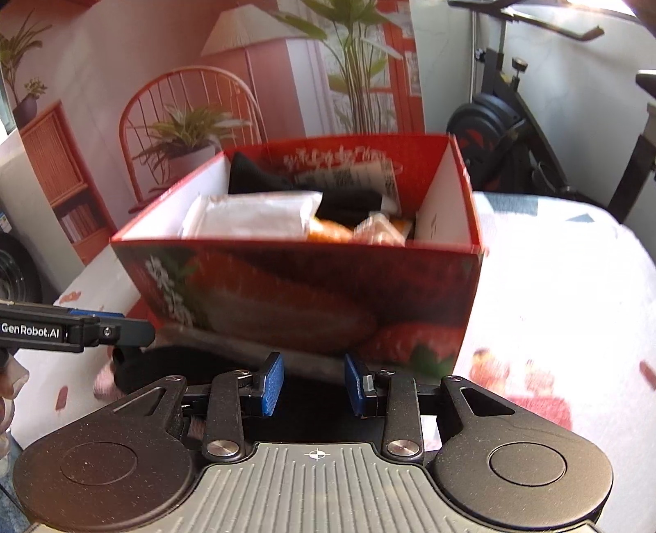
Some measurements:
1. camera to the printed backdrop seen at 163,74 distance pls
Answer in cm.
In this image, the depth of the printed backdrop seen at 163,74 is roughly 60.0 centimeters.
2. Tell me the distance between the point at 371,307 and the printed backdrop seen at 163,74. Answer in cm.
The segment joining the point at 371,307 and the printed backdrop seen at 163,74 has a length of 83.5 centimeters.
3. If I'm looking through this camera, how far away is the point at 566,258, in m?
The point at 566,258 lies at roughly 0.293 meters from the camera.
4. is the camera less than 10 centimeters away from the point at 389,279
No
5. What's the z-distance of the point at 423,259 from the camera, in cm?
Seen from the camera, the point at 423,259 lies at a depth of 15.3 centimeters.
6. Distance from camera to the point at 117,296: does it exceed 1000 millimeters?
No
